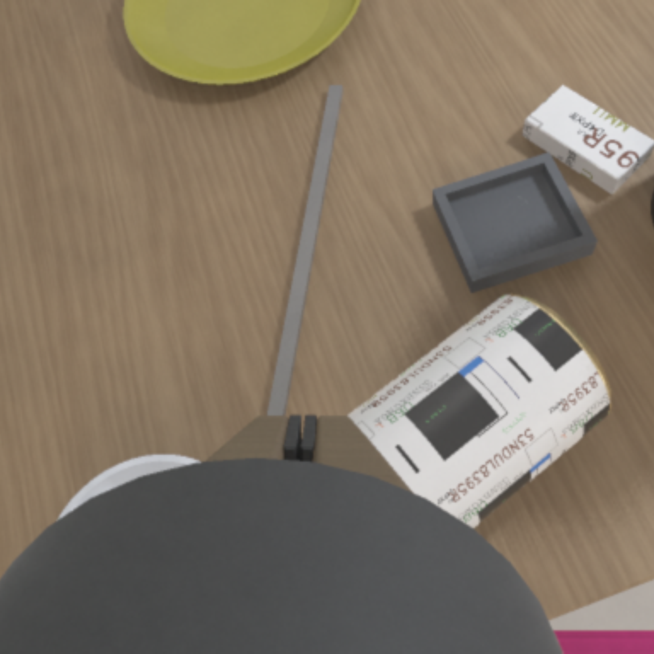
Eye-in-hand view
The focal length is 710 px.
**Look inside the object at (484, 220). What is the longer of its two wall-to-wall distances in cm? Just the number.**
6.1

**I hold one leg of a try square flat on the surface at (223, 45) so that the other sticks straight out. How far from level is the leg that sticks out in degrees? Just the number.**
90

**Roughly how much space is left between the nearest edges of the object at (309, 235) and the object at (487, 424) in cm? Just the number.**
4.0

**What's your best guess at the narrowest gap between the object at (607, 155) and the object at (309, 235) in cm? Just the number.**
11.7

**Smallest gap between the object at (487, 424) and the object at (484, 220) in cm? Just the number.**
3.1

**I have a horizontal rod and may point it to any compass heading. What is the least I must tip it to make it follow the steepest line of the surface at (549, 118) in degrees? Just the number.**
0

